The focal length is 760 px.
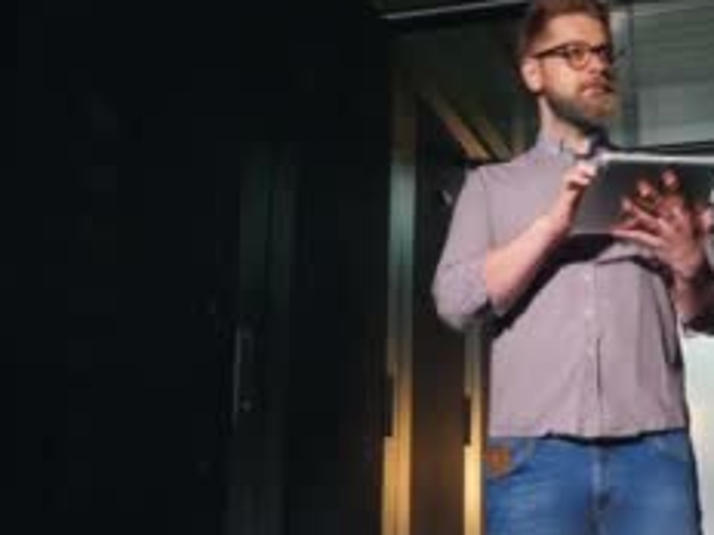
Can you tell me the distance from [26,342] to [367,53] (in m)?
1.35

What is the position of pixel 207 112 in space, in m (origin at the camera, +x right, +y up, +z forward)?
(-0.23, 0.26, 1.50)

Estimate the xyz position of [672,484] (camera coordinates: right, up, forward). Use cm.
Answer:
(53, -37, 117)

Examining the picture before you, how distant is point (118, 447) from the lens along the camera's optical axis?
121 cm

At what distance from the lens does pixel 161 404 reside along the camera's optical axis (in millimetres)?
1313

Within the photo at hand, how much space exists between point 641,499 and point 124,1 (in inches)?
44.1

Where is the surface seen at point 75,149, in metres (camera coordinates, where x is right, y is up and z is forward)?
(-0.35, 0.15, 1.21)

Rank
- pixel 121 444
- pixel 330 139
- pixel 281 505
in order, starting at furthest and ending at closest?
pixel 330 139 > pixel 281 505 > pixel 121 444

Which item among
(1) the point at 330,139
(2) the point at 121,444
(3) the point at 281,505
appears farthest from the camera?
(1) the point at 330,139

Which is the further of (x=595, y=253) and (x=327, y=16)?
(x=327, y=16)

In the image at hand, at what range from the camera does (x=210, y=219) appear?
147cm

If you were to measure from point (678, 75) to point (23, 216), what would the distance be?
3.54 meters

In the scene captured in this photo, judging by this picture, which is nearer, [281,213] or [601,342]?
[601,342]

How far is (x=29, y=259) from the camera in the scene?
1.10m

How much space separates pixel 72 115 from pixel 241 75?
0.45m

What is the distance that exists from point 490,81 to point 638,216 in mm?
2892

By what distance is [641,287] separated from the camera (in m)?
1.31

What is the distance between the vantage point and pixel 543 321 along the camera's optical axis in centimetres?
133

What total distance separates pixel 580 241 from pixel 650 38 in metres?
2.63

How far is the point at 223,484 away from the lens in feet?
4.61

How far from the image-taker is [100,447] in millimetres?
1179

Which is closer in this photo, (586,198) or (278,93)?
(586,198)

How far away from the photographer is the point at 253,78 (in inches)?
64.1
